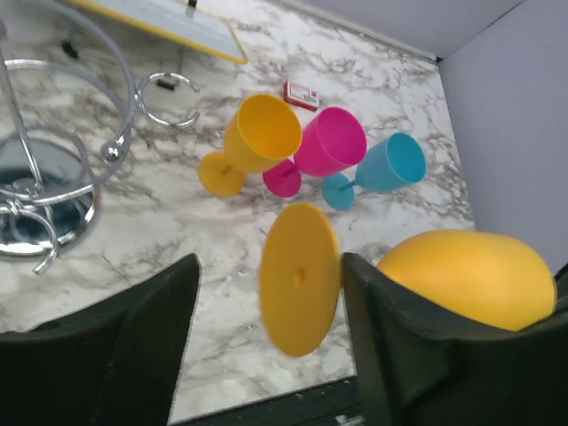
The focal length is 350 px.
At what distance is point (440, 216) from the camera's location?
0.786m

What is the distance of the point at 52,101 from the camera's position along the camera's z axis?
1.462 ft

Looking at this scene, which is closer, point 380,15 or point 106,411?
point 106,411

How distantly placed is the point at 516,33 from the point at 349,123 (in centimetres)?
64.2

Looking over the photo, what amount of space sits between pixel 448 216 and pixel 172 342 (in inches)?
31.49

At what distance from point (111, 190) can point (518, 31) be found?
0.943 meters

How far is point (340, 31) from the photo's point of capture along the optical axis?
77.3 centimetres

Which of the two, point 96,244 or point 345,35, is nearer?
point 96,244

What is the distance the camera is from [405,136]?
1.724 feet

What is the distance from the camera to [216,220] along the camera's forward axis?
1.698ft

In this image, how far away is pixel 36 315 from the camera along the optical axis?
38.4 cm

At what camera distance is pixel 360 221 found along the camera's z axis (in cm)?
66.0

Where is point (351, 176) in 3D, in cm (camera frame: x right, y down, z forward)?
(12.6, -8.1, 67.7)

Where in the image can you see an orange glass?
(262,133)

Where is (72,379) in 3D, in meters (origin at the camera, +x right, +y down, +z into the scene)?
(-0.039, 0.029, 0.062)

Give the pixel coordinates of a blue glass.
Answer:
[390, 164]

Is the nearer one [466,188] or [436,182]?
[436,182]

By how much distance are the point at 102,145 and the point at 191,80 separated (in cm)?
17.6

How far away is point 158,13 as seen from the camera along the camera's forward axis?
1.460ft

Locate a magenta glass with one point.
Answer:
[330, 142]
